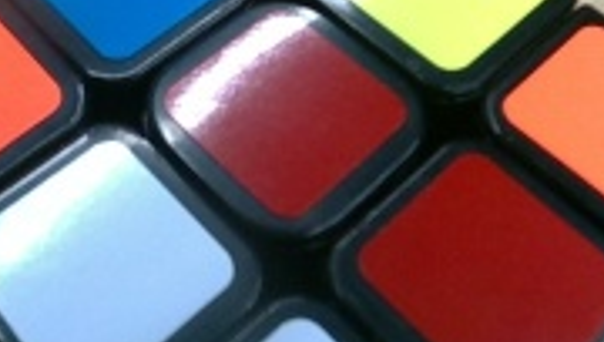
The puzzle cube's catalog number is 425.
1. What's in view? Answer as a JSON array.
["dark red stickers", "orange stickers", "blue sticker", "yellow-green sticker", "pale blue-white stickers", "black plastic cube pieces"]
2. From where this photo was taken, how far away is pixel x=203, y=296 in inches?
Along the camera's viewing axis, pixel x=203, y=296 is 1.8 inches out.
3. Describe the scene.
This is a close-up of a puzzle cube's face, seen at an angle so that its squares look like diamonds. The colored stickers are red, orange, blue, yellow-green and pale blue-white, set on black plastic pieces. Bright reflections show on some of the stickers.
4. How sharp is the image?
Somewhat soft and grainy.
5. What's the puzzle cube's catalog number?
The puzzle cube's catalog number is 425.
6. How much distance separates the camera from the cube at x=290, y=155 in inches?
The z-distance from the camera to the cube at x=290, y=155 is 2.0 inches.
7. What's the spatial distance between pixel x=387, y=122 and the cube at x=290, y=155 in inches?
The cube at x=290, y=155 lies at a distance from pixel x=387, y=122 of about 0.3 inches.
